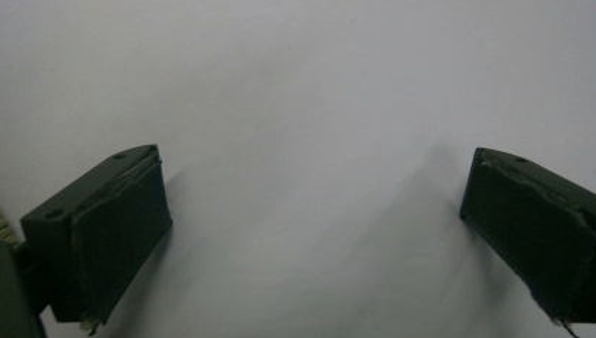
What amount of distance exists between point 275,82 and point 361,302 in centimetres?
8.4

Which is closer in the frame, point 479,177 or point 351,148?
point 479,177

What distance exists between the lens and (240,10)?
0.453 feet

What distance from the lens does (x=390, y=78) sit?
12.9 cm

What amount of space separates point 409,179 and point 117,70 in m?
0.118

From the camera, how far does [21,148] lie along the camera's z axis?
0.351ft

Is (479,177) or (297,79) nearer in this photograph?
(479,177)

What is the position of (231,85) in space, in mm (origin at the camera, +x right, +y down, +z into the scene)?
(-26, -32, 123)

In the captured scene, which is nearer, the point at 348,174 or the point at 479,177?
the point at 479,177

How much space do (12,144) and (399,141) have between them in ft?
0.450

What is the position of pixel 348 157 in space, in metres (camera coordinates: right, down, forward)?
(0.018, -0.004, 0.114)

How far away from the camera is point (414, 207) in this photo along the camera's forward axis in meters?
0.109

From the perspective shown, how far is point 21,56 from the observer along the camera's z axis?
0.397ft

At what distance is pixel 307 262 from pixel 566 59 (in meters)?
0.144

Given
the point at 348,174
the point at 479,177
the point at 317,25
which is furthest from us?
the point at 317,25

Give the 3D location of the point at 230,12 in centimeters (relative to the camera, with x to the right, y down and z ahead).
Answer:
(-3.0, -6.8, 13.7)

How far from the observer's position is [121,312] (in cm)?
8.5

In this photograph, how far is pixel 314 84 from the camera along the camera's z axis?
0.126m

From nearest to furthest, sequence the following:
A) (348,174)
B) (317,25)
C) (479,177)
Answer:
1. (479,177)
2. (348,174)
3. (317,25)

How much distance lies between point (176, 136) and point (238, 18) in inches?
2.42

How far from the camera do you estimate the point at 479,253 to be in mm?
95

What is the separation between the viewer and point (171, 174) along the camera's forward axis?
0.354ft

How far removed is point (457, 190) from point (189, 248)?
91mm
